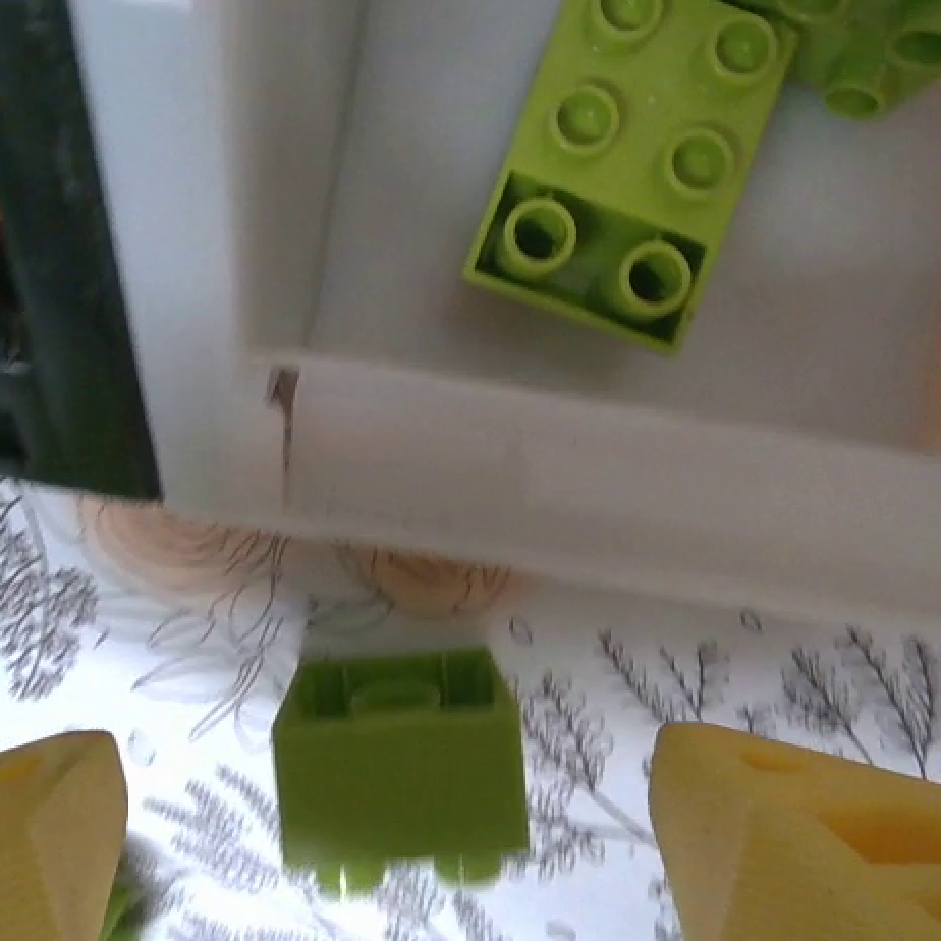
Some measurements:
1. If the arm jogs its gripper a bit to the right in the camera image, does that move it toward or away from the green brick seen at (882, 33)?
toward
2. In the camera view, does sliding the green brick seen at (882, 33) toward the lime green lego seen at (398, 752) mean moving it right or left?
left
